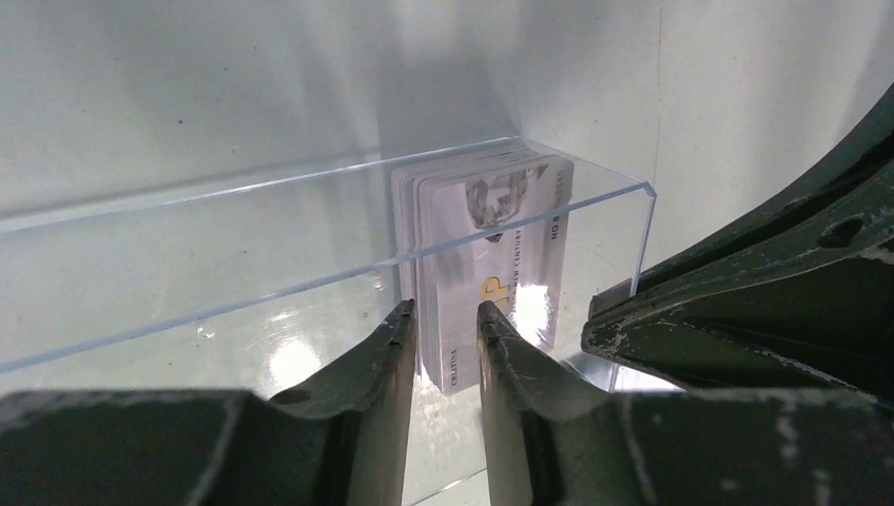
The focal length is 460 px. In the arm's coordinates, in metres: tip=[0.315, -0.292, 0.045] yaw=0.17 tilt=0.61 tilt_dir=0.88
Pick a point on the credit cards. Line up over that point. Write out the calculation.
Credit cards: pixel (494, 241)
Going straight down, the gripper lands at: (441, 307)
Offset right in the picture ≈ 0.020 m
Offset up in the picture ≈ 0.020 m
Picture right, in the arm's axes = (cos(yaw), sin(yaw)) = (cos(0.17), sin(0.17)) = (0.986, 0.169)
Picture up, in the arm's axes = (-sin(yaw), cos(yaw)) = (-0.169, 0.986)
Move = offset right × picture right + offset up × picture up = 0.020 × (0.986, 0.169) + 0.020 × (-0.169, 0.986) = (0.016, 0.023) m
New position = tip + move = (0.315, -0.292) + (0.016, 0.023) = (0.331, -0.269) m
Length of the move = √(0.016² + 0.023²) = 0.028 m
Lined up to begin with (within 0.02 m)? 0.028 ≥ 0.02, so no
